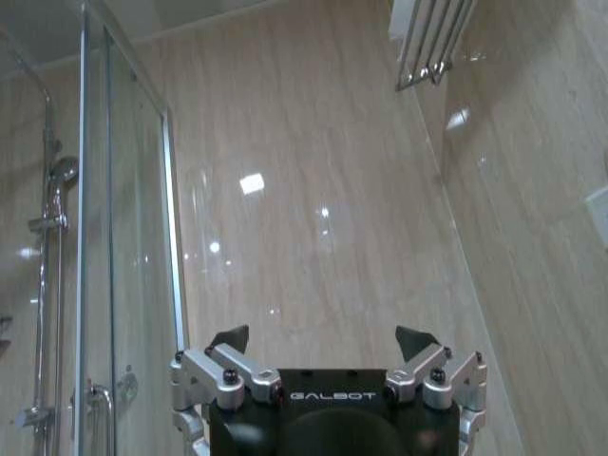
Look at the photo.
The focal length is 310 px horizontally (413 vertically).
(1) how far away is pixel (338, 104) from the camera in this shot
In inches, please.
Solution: 48.2 inches.
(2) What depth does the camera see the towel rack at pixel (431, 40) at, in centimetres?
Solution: 82.3 centimetres.
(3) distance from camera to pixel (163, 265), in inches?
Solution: 41.1 inches.
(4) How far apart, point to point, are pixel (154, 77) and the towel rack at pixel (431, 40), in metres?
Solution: 1.089 metres.
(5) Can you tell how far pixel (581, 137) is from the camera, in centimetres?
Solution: 56.5 centimetres.
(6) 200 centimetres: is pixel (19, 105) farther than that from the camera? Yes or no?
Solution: No.
